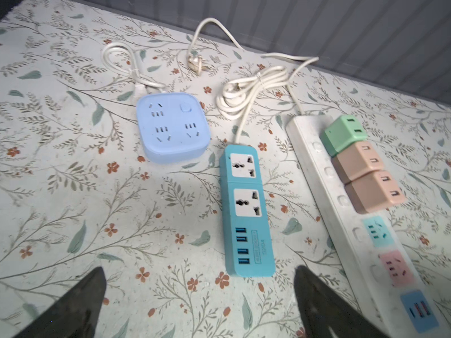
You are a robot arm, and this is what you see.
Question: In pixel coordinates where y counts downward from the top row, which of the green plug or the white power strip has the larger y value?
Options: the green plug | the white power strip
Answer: the white power strip

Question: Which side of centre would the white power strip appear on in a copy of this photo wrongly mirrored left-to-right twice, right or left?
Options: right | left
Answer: right

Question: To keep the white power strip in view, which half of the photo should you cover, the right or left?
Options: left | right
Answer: left

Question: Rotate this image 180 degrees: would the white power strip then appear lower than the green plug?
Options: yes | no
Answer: no

